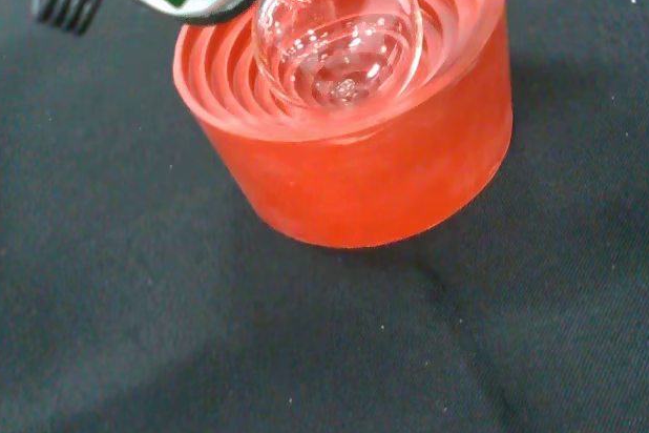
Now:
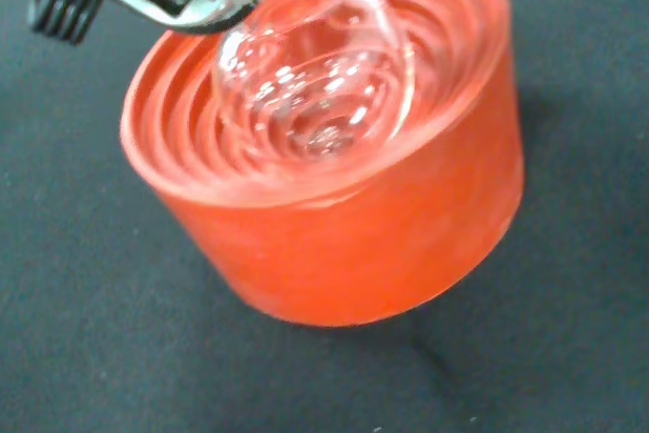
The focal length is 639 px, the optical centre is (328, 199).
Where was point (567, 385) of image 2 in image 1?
[537, 295]
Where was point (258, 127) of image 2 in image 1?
[290, 77]
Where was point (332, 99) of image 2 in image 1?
[352, 55]
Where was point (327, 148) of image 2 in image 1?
[345, 98]
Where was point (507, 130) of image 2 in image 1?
[501, 88]
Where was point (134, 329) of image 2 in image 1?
[175, 247]
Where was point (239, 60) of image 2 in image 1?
[275, 19]
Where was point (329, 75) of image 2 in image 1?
[350, 34]
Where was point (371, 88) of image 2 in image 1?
[386, 48]
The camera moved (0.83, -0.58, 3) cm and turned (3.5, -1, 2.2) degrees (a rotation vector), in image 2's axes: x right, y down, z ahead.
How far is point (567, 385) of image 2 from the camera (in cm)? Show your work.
Same point in image 1: (537, 295)
Lens distortion: small
Corrected for the turn = (537, 295) rotated by (-3.5, 1, -2.2) degrees = (556, 328)
Disparity in y = 328 − 385 = -57 px
Pixels from centre = 328 − 199 = 129 px
Depth = (focal length × move down − pixels from centre × move ahead) / disparity = (639 × (-0.58) − 129 × 3) / (-57) = (-370.62 − 387) / (-57) = -757.62 / (-57) = 13.3 cm
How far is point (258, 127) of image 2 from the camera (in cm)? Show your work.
Same point in image 1: (290, 77)
Lens distortion: small
Corrected for the turn = (290, 77) rotated by (-3.5, 1, -2.2) degrees = (298, 118)
Disparity in x = 298 − 258 = 40 px
Pixels from centre = 298 − 328 = -30 px
Depth = (focal length × move right − pixels from centre × move ahead) / disparity = (639 × 0.83 − (-30) × 3) / 40 = (530.37 − (-90)) / 40 = 620.37 / 40 = 15.5 cm
